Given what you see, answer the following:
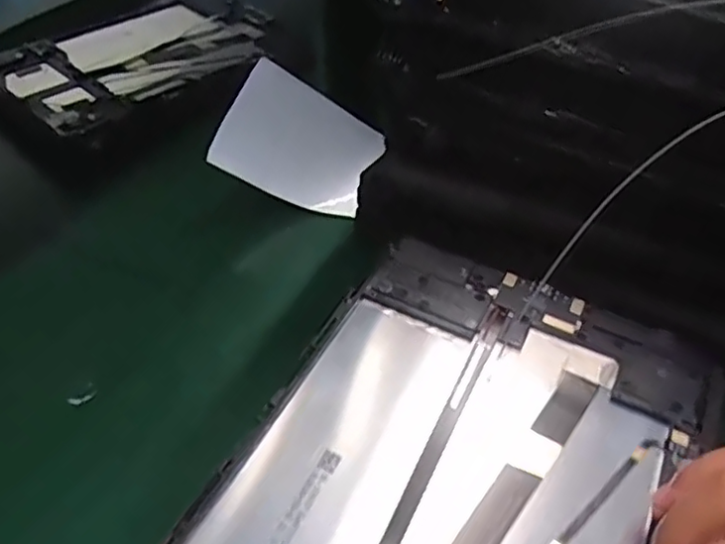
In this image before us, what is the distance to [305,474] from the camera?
22.5cm

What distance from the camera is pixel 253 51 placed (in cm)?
57.1

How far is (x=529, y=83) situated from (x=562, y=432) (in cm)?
14.2

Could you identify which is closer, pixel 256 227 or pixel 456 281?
pixel 456 281

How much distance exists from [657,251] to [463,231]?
9.2cm

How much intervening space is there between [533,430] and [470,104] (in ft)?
0.47

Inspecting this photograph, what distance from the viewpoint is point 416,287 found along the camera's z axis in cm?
28.3

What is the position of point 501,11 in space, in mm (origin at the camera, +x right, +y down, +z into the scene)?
(56, -105, 263)

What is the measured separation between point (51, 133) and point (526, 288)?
0.37m

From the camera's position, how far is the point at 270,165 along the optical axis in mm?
426

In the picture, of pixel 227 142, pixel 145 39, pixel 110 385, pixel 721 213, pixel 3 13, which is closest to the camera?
pixel 721 213

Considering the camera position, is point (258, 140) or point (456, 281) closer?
point (456, 281)

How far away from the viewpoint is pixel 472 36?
0.27m

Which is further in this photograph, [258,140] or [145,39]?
[145,39]

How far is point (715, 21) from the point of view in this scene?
228 millimetres

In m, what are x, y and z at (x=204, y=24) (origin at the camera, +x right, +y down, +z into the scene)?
(-0.141, -0.223, 0.603)

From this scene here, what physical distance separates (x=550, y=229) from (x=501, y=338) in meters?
0.07

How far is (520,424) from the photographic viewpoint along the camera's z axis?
242 millimetres

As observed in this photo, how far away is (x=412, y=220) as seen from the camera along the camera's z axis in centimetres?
34.1

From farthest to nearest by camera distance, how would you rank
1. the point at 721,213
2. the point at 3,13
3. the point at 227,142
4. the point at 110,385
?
1. the point at 3,13
2. the point at 227,142
3. the point at 110,385
4. the point at 721,213

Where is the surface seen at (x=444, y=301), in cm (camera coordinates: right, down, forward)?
(3.5, 1.3, 27.7)

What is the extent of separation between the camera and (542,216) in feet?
1.01

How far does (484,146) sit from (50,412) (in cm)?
25.4
